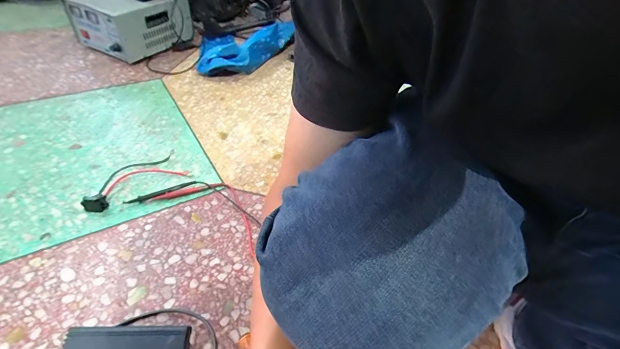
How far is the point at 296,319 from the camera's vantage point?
0.165m

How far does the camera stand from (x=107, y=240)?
1.868 ft

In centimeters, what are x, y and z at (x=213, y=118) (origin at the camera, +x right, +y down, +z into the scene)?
(-25.2, -14.4, 86.0)

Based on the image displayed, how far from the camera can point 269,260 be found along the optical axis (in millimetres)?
179

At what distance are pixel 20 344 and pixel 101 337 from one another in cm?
13.5

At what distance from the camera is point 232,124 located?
848mm

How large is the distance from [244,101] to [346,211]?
82.1 cm

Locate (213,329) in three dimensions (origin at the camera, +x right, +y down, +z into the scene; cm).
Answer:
(-13.9, 22.4, 46.8)

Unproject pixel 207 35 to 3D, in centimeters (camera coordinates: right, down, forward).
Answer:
(-38.0, -51.3, 122.6)

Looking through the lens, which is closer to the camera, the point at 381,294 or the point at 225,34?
the point at 381,294

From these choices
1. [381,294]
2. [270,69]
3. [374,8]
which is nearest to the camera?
[381,294]

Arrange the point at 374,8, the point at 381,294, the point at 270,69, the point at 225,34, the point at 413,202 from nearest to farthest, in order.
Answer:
the point at 381,294 < the point at 413,202 < the point at 374,8 < the point at 270,69 < the point at 225,34

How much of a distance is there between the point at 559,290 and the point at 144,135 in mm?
829

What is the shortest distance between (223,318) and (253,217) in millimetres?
195

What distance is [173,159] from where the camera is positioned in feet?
2.408

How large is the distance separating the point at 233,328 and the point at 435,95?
1.388ft

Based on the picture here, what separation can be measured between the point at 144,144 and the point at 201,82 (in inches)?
12.21

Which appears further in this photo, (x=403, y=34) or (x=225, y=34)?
(x=225, y=34)

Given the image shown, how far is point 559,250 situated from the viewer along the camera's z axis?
0.316 metres

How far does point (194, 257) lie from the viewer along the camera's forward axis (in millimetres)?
554

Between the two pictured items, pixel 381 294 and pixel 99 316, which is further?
pixel 99 316

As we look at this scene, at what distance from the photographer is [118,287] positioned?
0.508m

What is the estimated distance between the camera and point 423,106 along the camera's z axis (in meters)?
0.232
